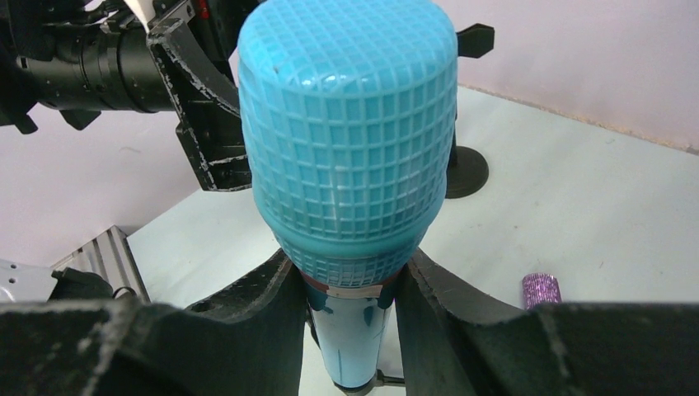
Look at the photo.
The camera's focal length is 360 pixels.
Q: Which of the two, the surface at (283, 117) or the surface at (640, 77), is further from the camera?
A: surface at (640, 77)
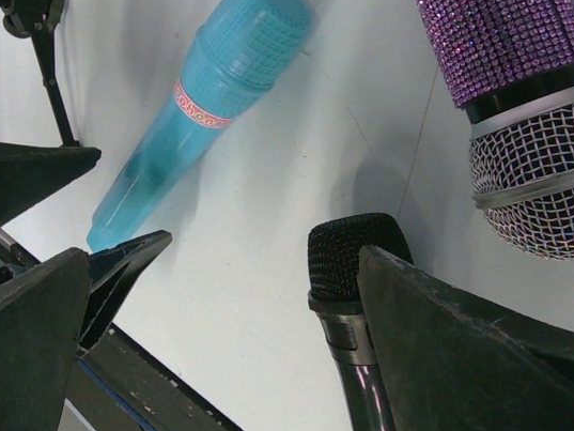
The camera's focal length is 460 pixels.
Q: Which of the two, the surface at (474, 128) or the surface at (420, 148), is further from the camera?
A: surface at (420, 148)
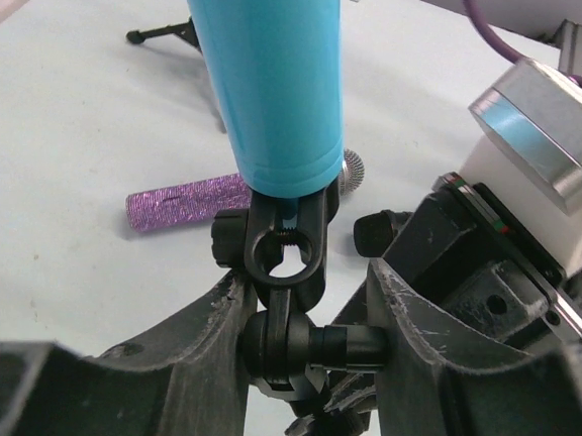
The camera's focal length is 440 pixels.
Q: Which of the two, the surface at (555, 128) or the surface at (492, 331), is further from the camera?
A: surface at (492, 331)
